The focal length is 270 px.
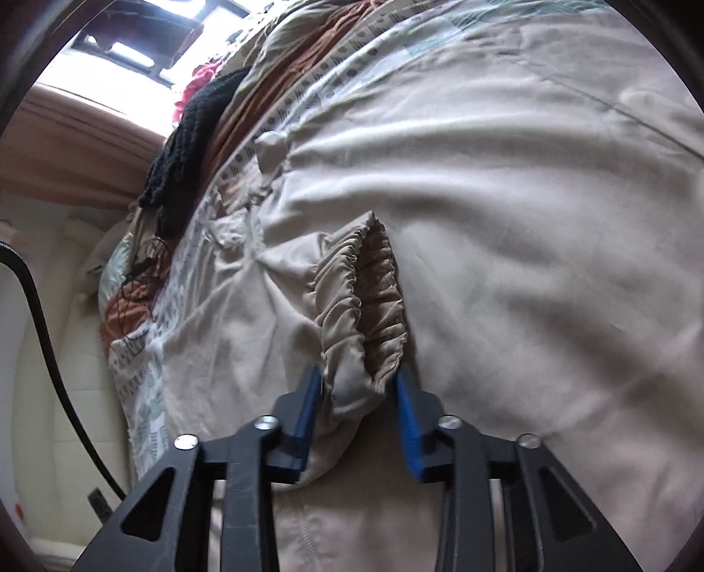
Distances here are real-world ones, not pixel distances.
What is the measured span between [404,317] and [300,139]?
0.248m

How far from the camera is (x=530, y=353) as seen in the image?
0.293ft

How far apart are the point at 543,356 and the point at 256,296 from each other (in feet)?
0.743

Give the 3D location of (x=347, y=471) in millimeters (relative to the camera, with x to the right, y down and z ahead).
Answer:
(-3, 100, 123)

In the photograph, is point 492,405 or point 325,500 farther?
point 325,500

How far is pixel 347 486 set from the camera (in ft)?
0.390

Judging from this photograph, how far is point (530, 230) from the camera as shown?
0.104 meters

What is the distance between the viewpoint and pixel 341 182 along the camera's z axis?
20.8cm

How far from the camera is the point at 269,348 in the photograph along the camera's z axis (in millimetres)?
196

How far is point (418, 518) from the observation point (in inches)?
3.41

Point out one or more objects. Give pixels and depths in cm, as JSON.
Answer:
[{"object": "elastic cuff", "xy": [352, 308], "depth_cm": 11.8}]

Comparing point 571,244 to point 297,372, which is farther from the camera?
point 297,372

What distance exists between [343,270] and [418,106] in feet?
0.544

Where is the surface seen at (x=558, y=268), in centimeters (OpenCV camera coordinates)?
(8.6, -0.9, 9.0)

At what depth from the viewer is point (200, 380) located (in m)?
0.293

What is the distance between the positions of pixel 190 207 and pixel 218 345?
473 mm

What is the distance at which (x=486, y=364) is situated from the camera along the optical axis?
101 mm

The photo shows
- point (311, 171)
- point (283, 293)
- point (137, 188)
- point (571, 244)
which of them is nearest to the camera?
point (571, 244)
